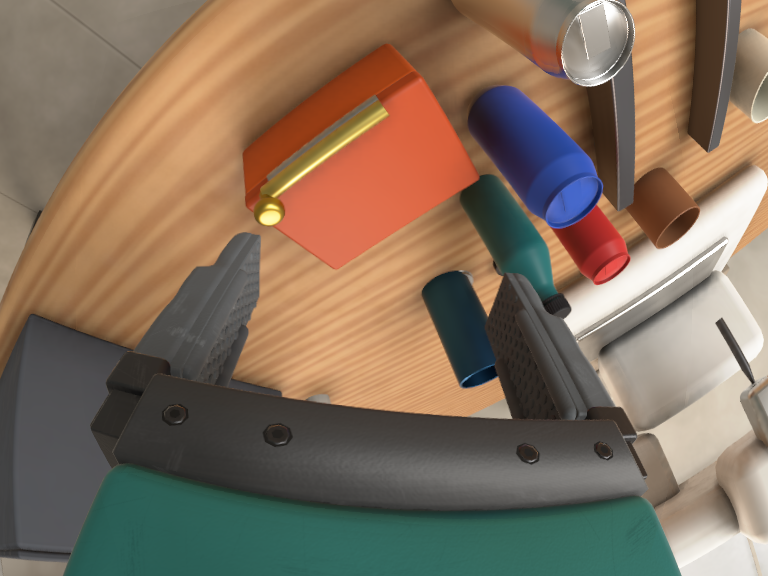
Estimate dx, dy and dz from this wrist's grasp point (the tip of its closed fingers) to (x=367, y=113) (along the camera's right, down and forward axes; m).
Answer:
(-0.006, -0.080, 0.019)

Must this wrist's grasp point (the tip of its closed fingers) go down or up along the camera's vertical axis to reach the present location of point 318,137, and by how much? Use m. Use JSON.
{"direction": "up", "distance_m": 0.073}

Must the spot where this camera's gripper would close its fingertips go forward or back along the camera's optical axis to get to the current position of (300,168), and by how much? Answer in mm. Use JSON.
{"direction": "forward", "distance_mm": 31}

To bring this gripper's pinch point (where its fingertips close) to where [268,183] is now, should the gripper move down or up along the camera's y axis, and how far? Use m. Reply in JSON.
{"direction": "up", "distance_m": 0.052}

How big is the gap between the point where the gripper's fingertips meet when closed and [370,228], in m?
0.106

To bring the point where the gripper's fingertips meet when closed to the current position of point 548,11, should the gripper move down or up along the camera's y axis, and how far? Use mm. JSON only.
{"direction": "up", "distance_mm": 107}

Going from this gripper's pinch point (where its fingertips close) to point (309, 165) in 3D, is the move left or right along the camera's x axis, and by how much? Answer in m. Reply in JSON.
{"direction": "left", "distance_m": 0.035}

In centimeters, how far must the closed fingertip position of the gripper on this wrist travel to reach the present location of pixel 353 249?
11.5

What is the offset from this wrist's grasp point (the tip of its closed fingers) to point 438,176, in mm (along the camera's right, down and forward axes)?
(35, -67, 79)

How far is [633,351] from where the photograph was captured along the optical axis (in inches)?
26.50

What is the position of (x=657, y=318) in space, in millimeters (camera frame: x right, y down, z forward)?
(560, 62, 670)

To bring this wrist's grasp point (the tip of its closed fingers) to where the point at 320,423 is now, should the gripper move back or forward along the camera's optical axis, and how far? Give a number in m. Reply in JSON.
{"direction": "back", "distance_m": 0.092}

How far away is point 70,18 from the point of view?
1.753 ft

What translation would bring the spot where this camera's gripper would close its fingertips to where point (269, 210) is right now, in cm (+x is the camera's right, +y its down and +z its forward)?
(-5.4, -3.6, 2.9)

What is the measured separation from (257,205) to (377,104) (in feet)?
0.247

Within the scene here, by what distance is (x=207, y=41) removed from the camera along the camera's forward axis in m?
0.172

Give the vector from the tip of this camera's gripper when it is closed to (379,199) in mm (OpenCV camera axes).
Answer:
(-1, -52, 81)

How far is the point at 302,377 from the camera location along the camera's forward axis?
0.556m
